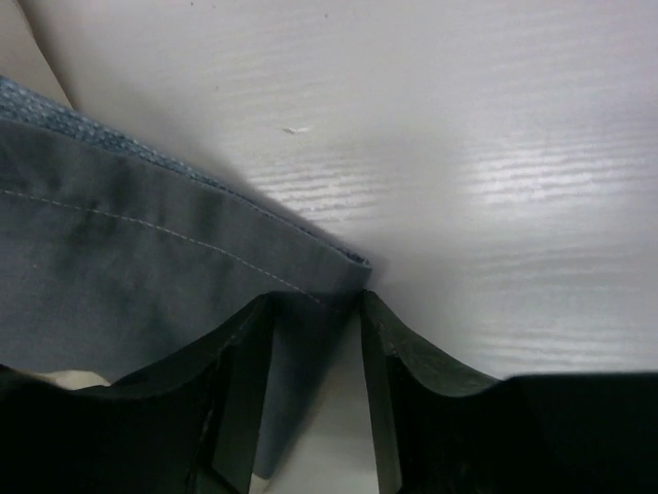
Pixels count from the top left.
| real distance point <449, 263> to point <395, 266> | 18 millimeters |
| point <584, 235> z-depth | 126 millimeters |
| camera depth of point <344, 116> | 133 millimeters |
